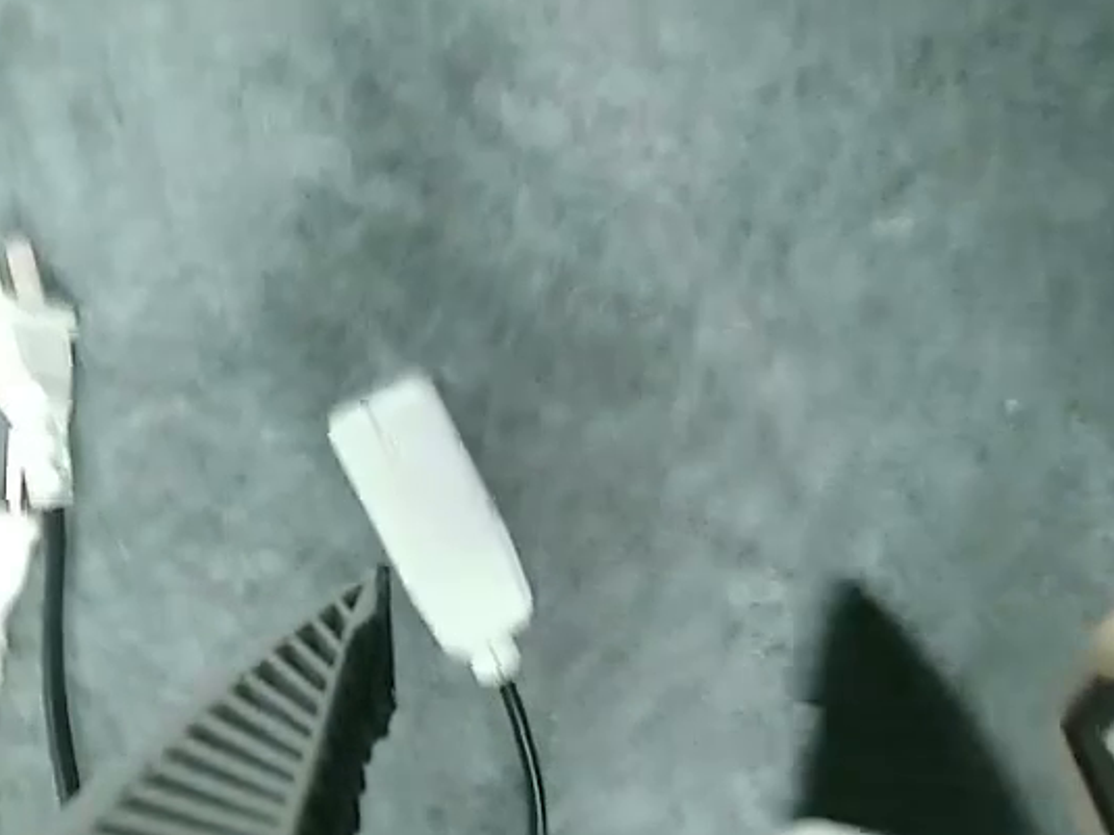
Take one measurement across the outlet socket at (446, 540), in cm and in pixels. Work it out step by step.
Actual size ≈ 6.0 cm
Opposite edges: (371, 393), (515, 673)
Size in the image = √((515 − 371)² + (673 − 393)²) = 315 px
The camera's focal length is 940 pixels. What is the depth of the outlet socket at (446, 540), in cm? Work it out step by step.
Depth = focal length × actual size ÷ size in the image = 940 × 6.0 ÷ 315 = 17.9 cm
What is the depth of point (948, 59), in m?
0.171
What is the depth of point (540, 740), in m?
0.183
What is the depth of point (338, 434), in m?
0.174
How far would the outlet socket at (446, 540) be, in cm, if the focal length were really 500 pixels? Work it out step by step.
Depth = focal length × actual size ÷ size in the image = 500 × 6.0 ÷ 315 = 9.5 cm
